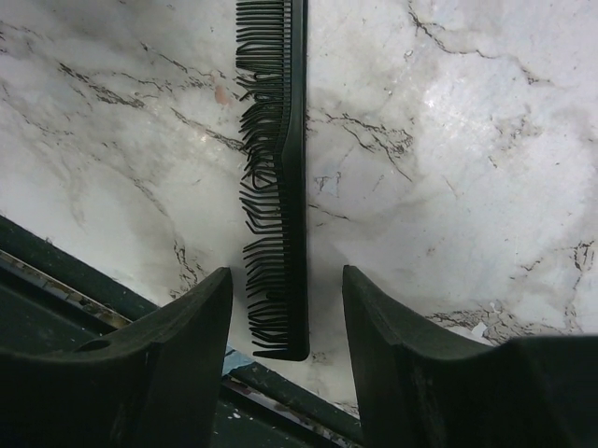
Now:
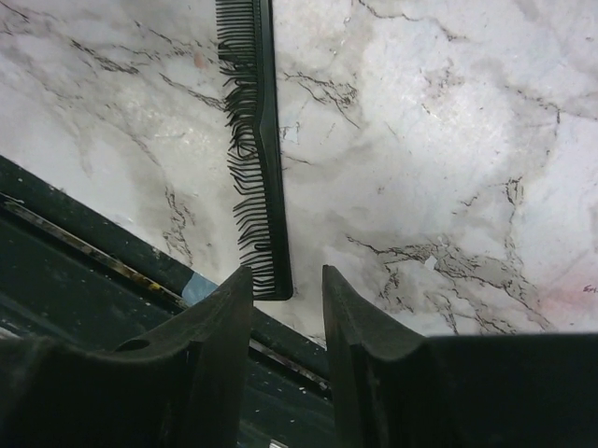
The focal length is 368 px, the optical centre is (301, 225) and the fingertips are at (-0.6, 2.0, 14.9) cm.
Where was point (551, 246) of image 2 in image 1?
out of view
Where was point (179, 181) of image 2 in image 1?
[192, 234]
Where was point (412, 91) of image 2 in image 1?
[479, 142]
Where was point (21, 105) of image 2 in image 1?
out of view
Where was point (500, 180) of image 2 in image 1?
[568, 244]
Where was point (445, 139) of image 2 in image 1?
[511, 197]
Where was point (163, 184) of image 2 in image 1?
[171, 237]
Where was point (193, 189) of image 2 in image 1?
[208, 243]
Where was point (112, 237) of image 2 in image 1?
[107, 288]
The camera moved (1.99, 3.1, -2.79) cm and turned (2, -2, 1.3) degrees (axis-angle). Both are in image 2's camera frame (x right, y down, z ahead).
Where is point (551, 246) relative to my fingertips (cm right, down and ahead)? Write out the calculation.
In image 1: out of view, so can't triangulate
Estimated depth ≈ 17.8 cm
Right of the camera ≈ 12.3 cm
Down from the camera ≈ 1.0 cm
Offset = (right, down, depth) - fingertips = (12.3, 1.0, 17.8) - (-0.6, 2.0, 14.9) = (12.9, -1.0, 2.9) cm
Would the fingertips close on that exact spot? no
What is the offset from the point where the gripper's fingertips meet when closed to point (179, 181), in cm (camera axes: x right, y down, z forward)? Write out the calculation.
In image 1: (192, 234)
Lens distortion: small
Without the rotation = (192, 234) rotated by (-2, 2, -1.3) degrees = (206, 249)
Shift in y = 249 - 181 = 68 px
Pixels from centre = 249 - 225 = 24 px
Depth = (focal length * move down - pixels from centre * move ahead) / shift = (368 * 3.1 - 24 * (-2.79)) / 68 = (1140.8 - (-66.96)) / 68 = 1207.76 / 68 = 17.8 cm
Right of the camera = (x - centre x) * depth / focal length = (179 - 301) * 17.8 / 368 = -5.9 cm
Down from the camera = (y - centre y) * depth / focal length = (181 - 225) * 17.8 / 368 = -2.1 cm
Offset = (right, down, depth) - fingertips = (-5.9, -2.1, 17.8) - (-0.6, 2.0, 14.9) = (-5.3, -4.1, 2.9) cm
Would the fingertips close on that exact spot? no
